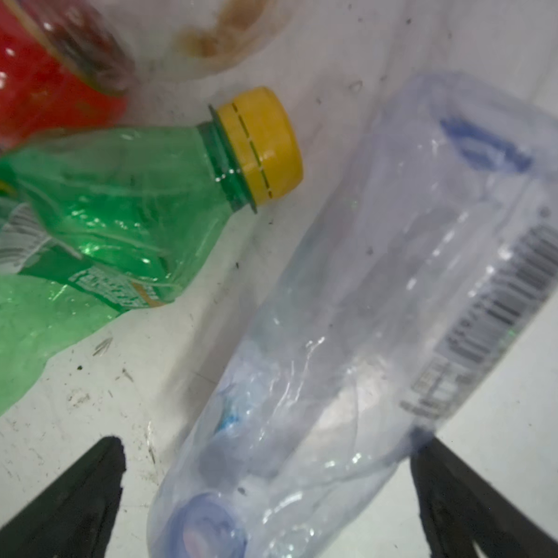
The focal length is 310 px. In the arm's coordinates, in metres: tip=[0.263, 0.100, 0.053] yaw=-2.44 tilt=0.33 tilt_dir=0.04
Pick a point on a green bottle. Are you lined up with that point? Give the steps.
Green bottle: pixel (77, 233)
Where the gripper would land: (285, 370)
Offset right in the picture ≈ -0.044 m
Offset up in the picture ≈ 0.061 m
Picture right, in the arm's axes = (cos(yaw), sin(yaw)) = (cos(-2.44), sin(-2.44)) = (-0.764, -0.645)
Picture up, in the arm's axes = (-sin(yaw), cos(yaw)) = (0.645, -0.764)
Move = offset right × picture right + offset up × picture up = -0.044 × (-0.764, -0.645) + 0.061 × (0.645, -0.764) = (0.073, -0.018) m
New position = tip + move = (0.263, 0.100) + (0.073, -0.018) = (0.336, 0.082) m
Length of the move = √(0.073² + (-0.018)²) = 0.075 m
Lined up (within 0.02 m)? 0.075 ≥ 0.02, so no
